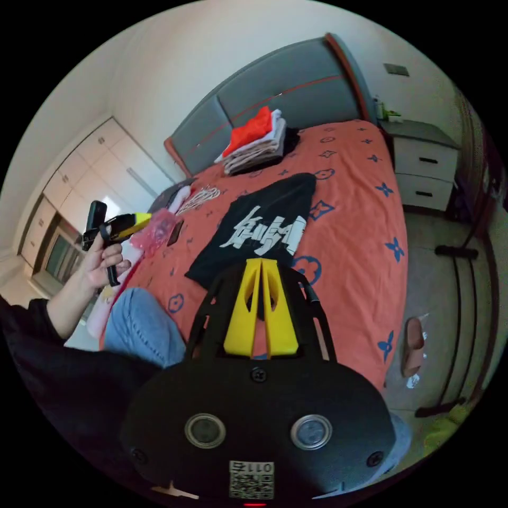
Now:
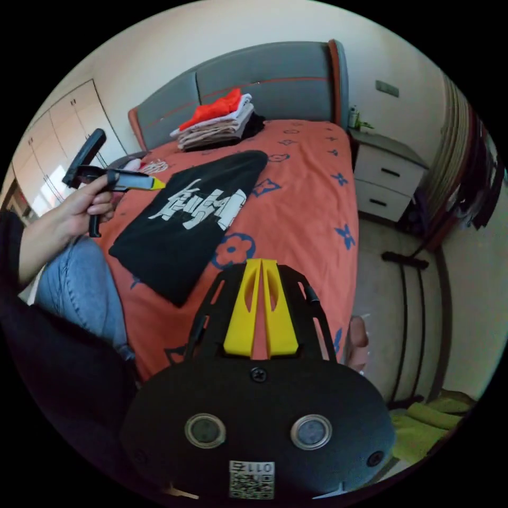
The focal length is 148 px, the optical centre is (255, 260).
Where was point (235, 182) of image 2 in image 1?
[293, 208]
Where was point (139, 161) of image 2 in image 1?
[189, 188]
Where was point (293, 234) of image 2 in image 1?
[351, 254]
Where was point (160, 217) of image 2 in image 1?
[231, 245]
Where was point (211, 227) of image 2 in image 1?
[281, 253]
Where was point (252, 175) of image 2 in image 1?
[306, 200]
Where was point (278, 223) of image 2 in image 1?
[337, 244]
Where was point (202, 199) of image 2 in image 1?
[267, 227]
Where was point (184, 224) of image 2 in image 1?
[255, 251]
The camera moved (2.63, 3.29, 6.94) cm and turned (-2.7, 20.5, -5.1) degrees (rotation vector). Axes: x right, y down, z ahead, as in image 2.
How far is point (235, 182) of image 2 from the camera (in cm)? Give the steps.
In image 1: (293, 208)
Lens distortion: too large to triangulate
Depth by eye ≈ 35.3 cm
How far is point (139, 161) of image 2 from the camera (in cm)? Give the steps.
In image 1: (189, 188)
Lens distortion: too large to triangulate
Depth by eye ≈ 93.7 cm
